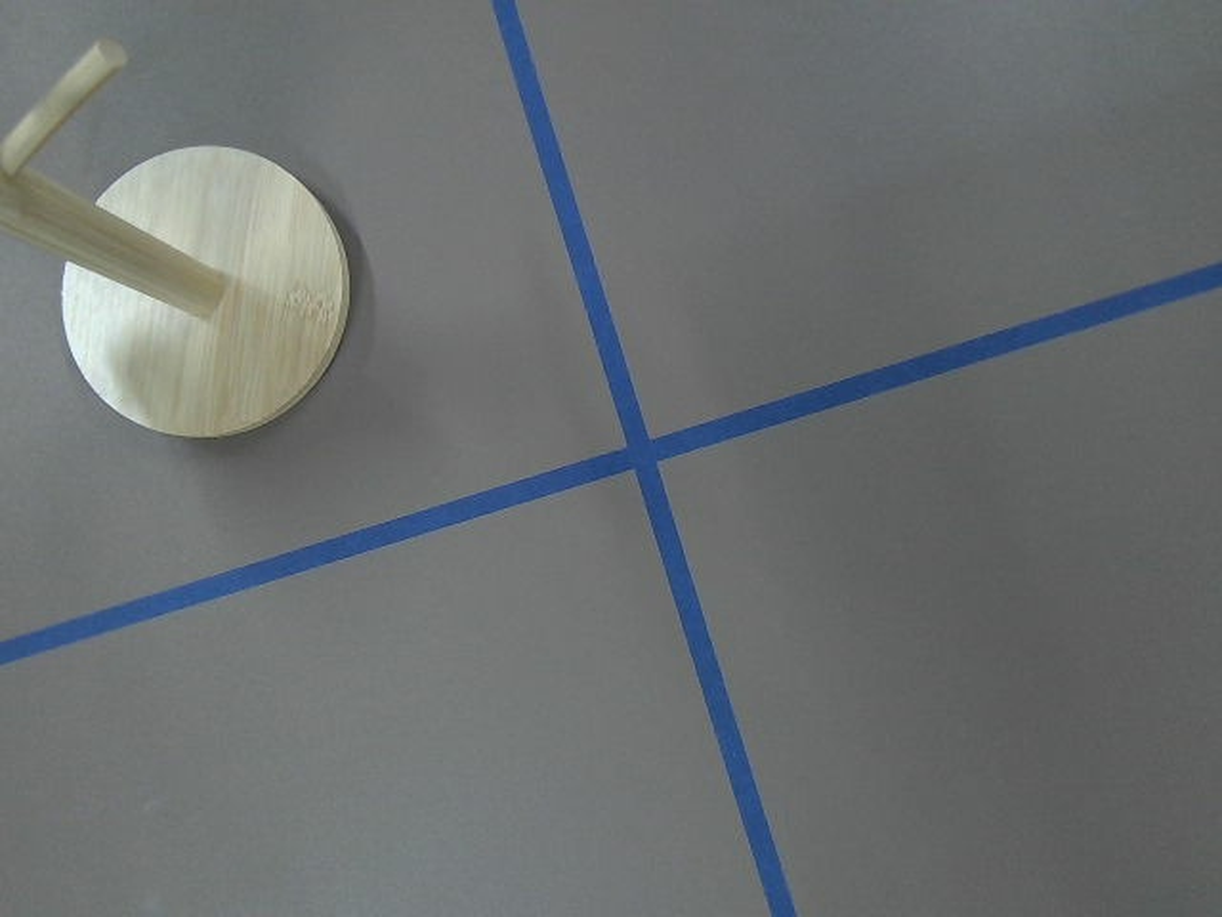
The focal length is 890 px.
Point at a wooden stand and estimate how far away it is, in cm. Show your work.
Pixel: (210, 234)
Opposite edges: (73, 352), (258, 157)
Size in pixels = sqrt((258 - 73)^2 + (352 - 157)^2) = 269 px
True size: about 11.9 cm
Distance from the camera = focal length * true size / size in pixels = 890 * 11.9 / 269 = 39.4 cm
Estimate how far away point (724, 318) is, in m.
0.39
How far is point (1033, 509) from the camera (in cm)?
37.3
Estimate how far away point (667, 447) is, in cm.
38.3
